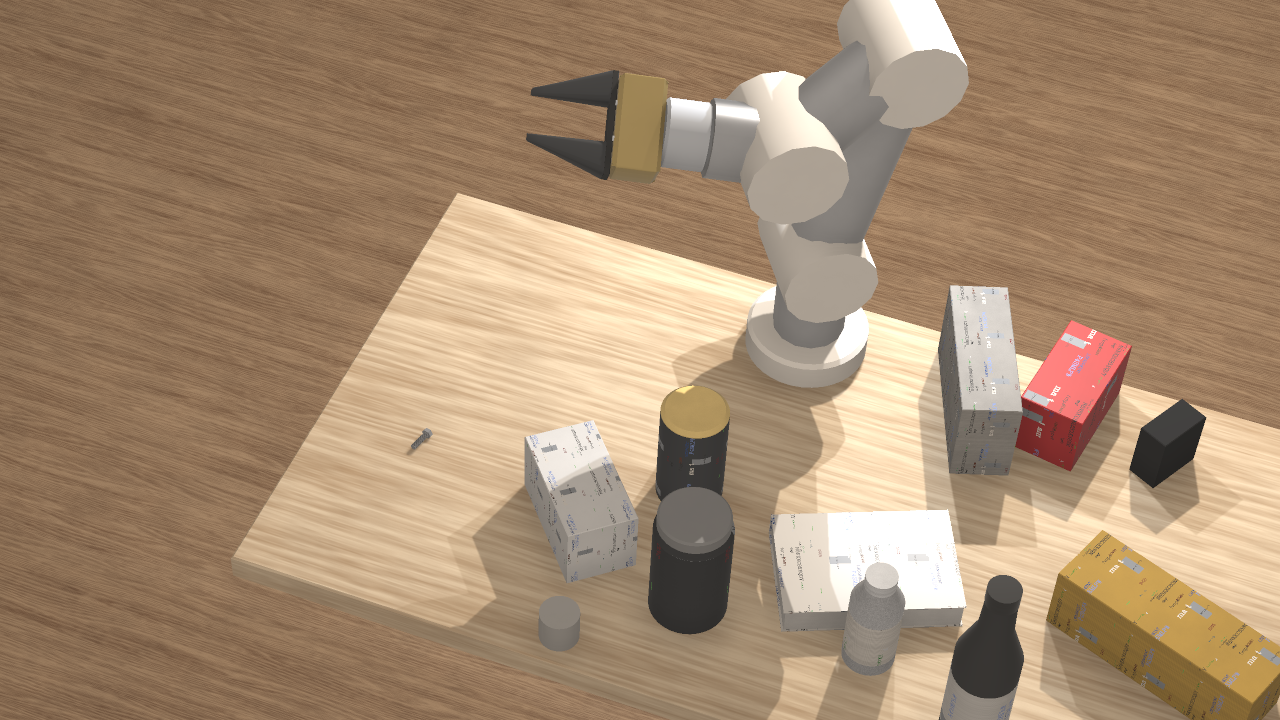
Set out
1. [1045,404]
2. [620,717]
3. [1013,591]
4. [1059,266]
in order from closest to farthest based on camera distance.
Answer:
[1013,591] → [1045,404] → [620,717] → [1059,266]

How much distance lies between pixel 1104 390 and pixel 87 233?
169.8 cm

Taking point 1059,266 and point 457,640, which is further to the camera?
point 1059,266

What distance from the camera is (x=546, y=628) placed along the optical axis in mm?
2249

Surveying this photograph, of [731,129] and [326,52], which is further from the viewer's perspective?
[326,52]

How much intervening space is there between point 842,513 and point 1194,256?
1.42m

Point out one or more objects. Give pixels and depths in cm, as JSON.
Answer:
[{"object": "can", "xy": [692, 440], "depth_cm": 229.7}, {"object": "cylinder", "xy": [559, 623], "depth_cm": 224.7}]

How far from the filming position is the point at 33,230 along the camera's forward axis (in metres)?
3.54

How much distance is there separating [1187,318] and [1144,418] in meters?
1.06

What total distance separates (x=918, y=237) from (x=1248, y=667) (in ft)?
4.87

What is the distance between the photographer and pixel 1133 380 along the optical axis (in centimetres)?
342.3

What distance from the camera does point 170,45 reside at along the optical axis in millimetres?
3827

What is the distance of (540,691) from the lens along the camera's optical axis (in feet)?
9.95

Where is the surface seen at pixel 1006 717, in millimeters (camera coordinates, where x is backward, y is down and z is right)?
(-2150, 313, 321)

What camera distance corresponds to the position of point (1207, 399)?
11.167ft

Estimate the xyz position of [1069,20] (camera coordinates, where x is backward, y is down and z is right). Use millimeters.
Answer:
(-3949, -546, 691)

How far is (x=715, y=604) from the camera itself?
7.413ft

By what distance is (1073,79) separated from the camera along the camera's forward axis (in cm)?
385.2
